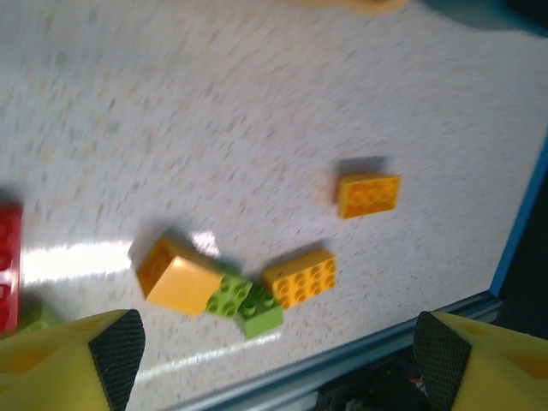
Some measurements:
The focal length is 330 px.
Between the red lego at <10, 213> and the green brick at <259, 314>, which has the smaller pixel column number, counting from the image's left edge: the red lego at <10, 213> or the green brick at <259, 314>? The red lego
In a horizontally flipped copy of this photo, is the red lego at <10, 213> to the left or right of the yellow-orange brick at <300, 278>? Right
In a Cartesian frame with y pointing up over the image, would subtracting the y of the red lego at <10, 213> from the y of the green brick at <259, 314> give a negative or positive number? Negative
